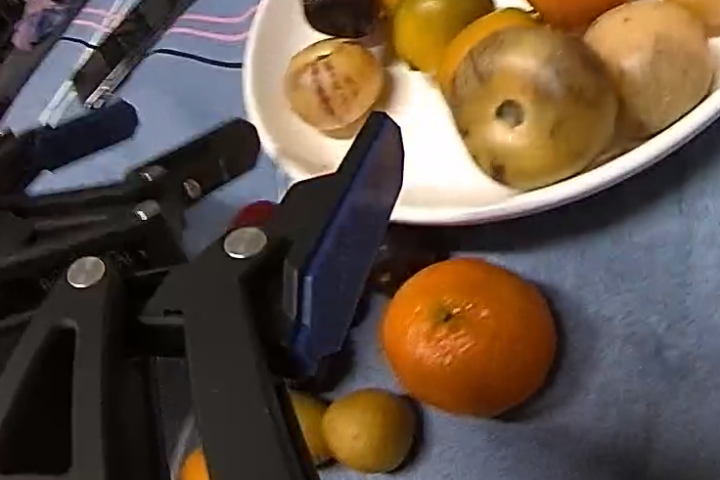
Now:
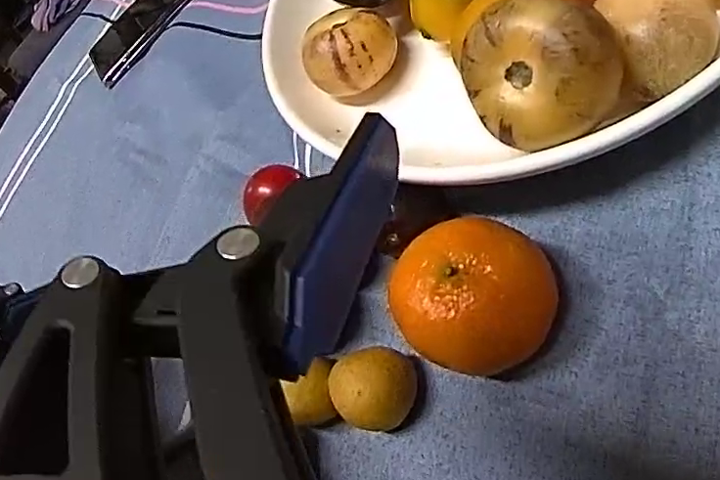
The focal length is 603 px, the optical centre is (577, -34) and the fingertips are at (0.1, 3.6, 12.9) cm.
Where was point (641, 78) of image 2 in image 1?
[636, 113]
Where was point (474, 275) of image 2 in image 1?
[470, 319]
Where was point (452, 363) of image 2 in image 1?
[449, 405]
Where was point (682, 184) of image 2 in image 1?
[678, 219]
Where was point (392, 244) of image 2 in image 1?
[385, 284]
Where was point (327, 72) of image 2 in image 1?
[311, 106]
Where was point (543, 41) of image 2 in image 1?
[535, 79]
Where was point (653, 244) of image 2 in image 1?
[651, 281]
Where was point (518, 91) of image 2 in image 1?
[510, 130]
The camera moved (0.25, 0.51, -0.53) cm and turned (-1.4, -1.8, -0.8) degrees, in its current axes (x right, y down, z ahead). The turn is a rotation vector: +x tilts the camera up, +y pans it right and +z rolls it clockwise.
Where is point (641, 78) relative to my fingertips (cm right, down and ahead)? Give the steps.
Match in image 1: (636, 113)
Lens distortion: small
Without the rotation = (636, 113) rotated by (1.4, 1.8, 0.8) degrees = (653, 99)
Disparity in y = 99 - 78 = 21 px
Pixels from centre = 99 - (-34) = 133 px
Depth = (focal length * move down - pixels from centre * move ahead) / disparity = (603 * 0.51 - 133 * (-0.53)) / 21 = (307.53 - (-70.49)) / 21 = 378.02 / 21 = 18.0 cm
Right of the camera = (x - centre x) * depth / focal length = (641 - 577) * 18.0 / 603 = 1.9 cm
Down from the camera = (y - centre y) * depth / focal length = (78 - (-34)) * 18.0 / 603 = 3.3 cm
Offset = (right, down, depth) - fingertips = (1.9, 3.3, 18.0) - (0.1, 3.6, 12.9) = (1.8, -0.3, 5.1) cm
Between the fingers? no
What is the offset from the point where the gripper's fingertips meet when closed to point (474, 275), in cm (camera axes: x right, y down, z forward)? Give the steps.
Match in image 1: (470, 319)
Lens distortion: too large to triangulate
Depth ≈ 13.4 cm
Right of the camera ≈ -2.6 cm
Down from the camera ≈ 7.7 cm
Offset = (right, down, depth) - fingertips = (-2.6, 7.7, 13.4) - (0.1, 3.6, 12.9) = (-2.7, 4.1, 0.5) cm
Between the fingers? no
